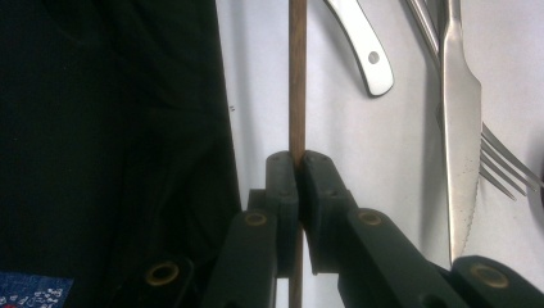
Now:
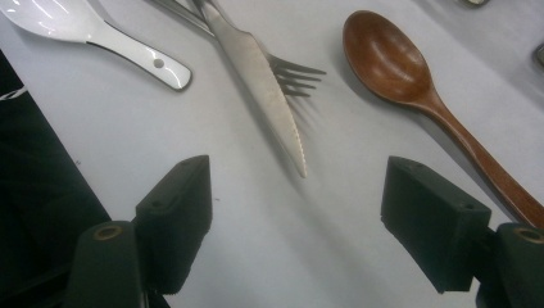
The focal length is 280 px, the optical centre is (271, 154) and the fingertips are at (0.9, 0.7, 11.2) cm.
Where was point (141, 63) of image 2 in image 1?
[358, 49]
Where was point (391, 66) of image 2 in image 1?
out of view
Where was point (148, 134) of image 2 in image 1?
[316, 121]
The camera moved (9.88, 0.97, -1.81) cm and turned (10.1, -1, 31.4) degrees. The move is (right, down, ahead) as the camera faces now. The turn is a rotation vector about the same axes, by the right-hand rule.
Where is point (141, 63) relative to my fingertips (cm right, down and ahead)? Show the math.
Same point in image 1: (358, 49)
Lens distortion: small
Corrected for the turn = (358, 49) rotated by (-10.1, 1, -31.4) degrees = (307, 71)
Parallax in x = 307 - 141 = 166 px
Pixels from centre = 307 - 271 = 36 px
Depth = (focal length · move right - pixels from centre · move ahead) / parallax = (280 · 9.88 - 36 · (-1.81)) / 166 = (2766.4 - (-65.16)) / 166 = 2831.56 / 166 = 17.1 cm
Right of the camera = (x - centre x) · depth / focal length = (141 - 271) · 17.1 / 280 = -7.9 cm
Down from the camera = (y - centre y) · depth / focal length = (63 - 154) · 17.1 / 280 = -5.6 cm
Offset = (right, down, depth) - fingertips = (-7.9, -5.6, 17.1) - (0.9, 0.7, 11.2) = (-8.8, -6.3, 5.9) cm
Between the fingers? no
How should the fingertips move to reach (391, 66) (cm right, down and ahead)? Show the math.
Same point in image 1: out of view, so can't triangulate
Depth by eye ≈ 16.3 cm
Right of the camera = (x - centre x) · depth / focal length = (391 - 271) · 16.3 / 280 = 7.0 cm
Down from the camera = (y - centre y) · depth / focal length = (66 - 154) · 16.3 / 280 = -5.1 cm
Offset = (right, down, depth) - fingertips = (7.0, -5.1, 16.3) - (0.9, 0.7, 11.2) = (6.1, -5.8, 5.1) cm
Between the fingers? no
